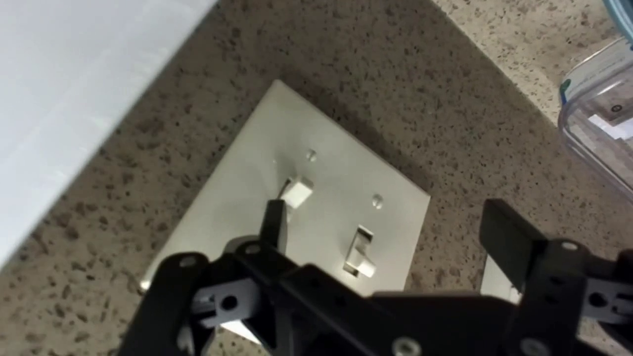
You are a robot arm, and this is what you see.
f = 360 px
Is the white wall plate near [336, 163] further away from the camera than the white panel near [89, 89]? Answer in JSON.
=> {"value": true}
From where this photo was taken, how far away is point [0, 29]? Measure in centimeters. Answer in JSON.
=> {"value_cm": 10.5}
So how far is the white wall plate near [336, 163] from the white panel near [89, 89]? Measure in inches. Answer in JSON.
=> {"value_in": 4.5}
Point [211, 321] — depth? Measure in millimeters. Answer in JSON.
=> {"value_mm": 114}
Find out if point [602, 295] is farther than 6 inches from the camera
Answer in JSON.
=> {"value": false}
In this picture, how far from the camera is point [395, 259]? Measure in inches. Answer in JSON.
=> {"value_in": 7.7}
